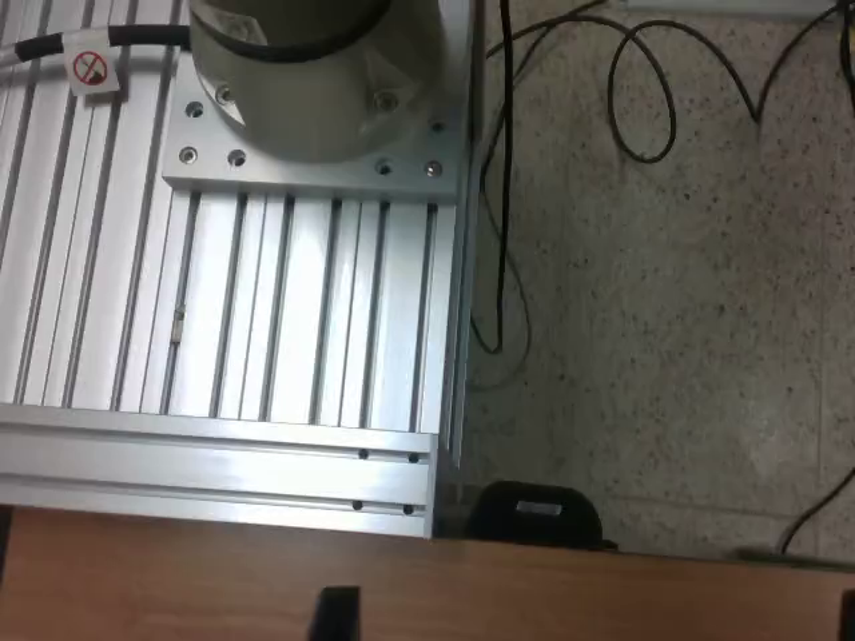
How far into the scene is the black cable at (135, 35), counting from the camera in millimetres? 504
